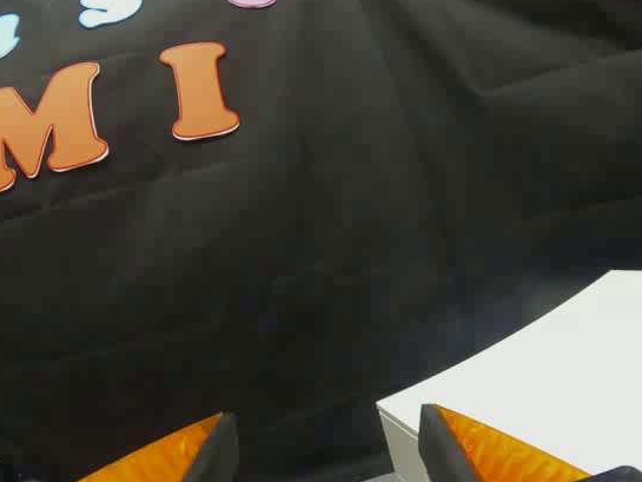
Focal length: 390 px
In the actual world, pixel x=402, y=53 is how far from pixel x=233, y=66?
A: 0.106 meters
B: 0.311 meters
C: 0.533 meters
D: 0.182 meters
C
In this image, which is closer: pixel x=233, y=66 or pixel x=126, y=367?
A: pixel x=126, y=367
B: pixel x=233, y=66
A
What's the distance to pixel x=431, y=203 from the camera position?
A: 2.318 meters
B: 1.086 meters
B
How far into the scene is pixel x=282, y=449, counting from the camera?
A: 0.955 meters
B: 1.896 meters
A
